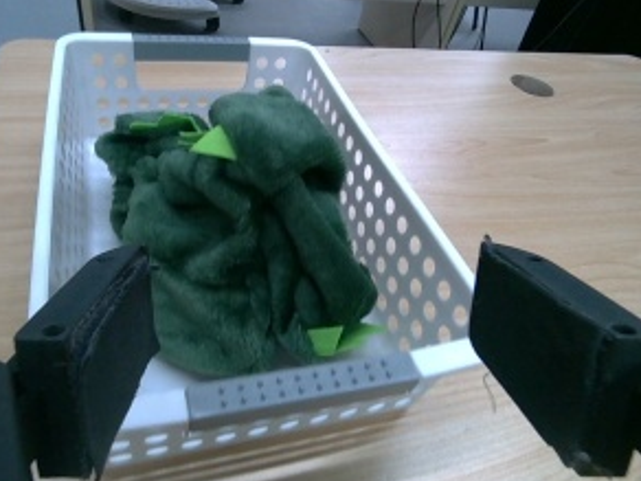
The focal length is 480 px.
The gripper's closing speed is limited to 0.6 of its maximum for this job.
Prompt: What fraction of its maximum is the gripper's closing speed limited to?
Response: 0.6 of its maximum

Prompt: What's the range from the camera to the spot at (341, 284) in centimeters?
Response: 21.4 cm

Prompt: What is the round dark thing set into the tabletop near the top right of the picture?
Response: It looks like a round cable hole or its cover in the desk.

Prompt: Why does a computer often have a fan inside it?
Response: The fan moves air to carry heat away from parts such as the processor.

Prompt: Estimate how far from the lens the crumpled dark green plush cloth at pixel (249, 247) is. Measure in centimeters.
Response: 20.5 cm

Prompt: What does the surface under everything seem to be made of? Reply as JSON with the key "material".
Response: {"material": "wood or wood-look laminate"}

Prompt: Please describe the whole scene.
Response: A white plastic basket with grey handles sits on a light wood-look table, holding a crumpled dark green fuzzy cloth item with bright green pointed pieces. Two black gripper fingers reach in from the left and right edges. Part of a grey floor and some furniture can be seen behind the table.

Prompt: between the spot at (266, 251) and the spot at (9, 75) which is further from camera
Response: the spot at (9, 75)

